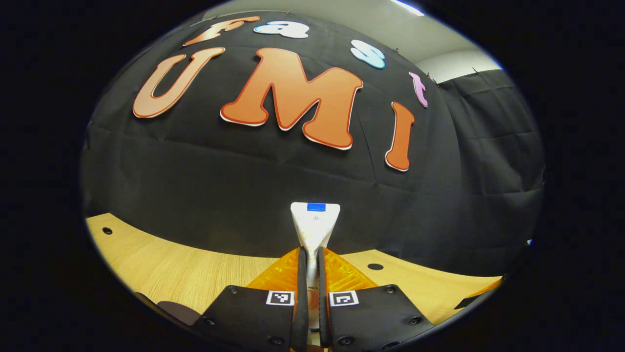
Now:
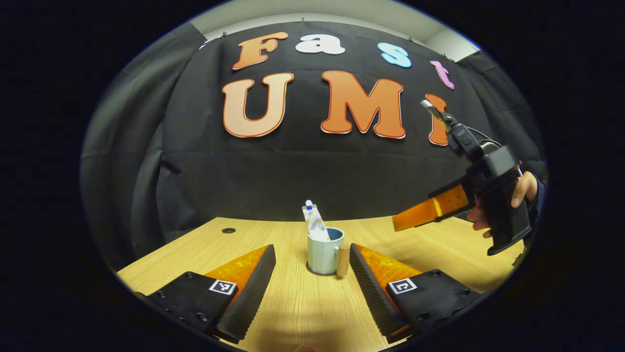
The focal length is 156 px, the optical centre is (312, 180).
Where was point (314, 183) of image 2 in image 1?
[193, 197]
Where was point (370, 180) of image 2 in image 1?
[280, 207]
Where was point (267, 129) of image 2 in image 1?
[160, 110]
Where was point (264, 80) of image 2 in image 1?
[194, 54]
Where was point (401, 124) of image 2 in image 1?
[347, 130]
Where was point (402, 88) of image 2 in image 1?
[362, 84]
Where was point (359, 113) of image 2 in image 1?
[286, 101]
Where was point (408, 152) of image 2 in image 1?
[351, 173]
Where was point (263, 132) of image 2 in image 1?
[154, 113]
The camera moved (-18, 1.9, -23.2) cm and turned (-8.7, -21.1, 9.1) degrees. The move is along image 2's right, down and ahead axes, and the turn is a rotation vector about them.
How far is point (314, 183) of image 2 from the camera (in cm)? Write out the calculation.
In image 1: (193, 197)
Lens distortion: too large to triangulate
Depth ~ 65.7 cm
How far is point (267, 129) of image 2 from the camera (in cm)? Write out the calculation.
In image 1: (160, 110)
Lens distortion: too large to triangulate
Depth ~ 58.7 cm
